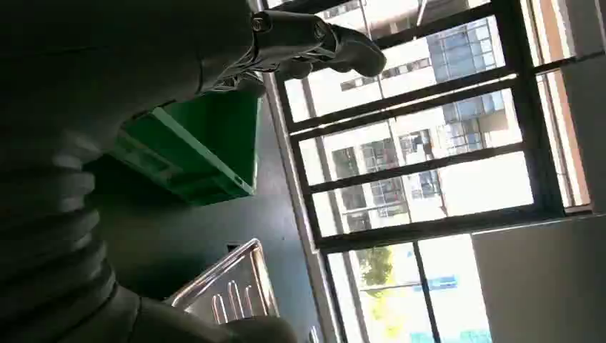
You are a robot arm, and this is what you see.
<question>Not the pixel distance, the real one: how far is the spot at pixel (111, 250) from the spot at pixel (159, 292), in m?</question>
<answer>Around 0.086 metres</answer>
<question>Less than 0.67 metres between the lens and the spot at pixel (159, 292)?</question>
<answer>Yes</answer>
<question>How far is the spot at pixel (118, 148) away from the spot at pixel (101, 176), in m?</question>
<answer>Around 0.041 metres</answer>
